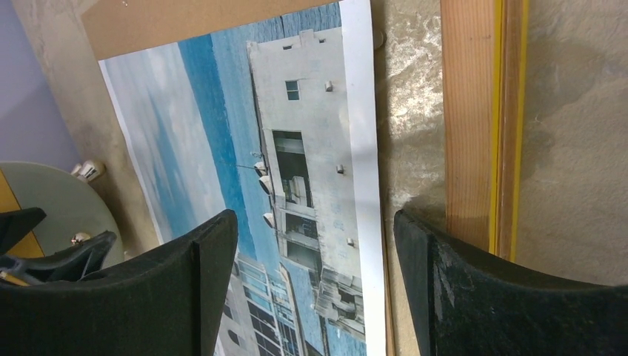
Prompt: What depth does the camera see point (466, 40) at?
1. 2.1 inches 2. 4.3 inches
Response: 2

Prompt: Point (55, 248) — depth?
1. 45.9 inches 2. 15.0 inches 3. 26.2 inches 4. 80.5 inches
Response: 2

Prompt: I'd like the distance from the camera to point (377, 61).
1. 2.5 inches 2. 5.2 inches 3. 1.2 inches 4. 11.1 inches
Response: 2

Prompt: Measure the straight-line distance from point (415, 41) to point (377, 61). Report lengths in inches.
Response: 0.7 inches

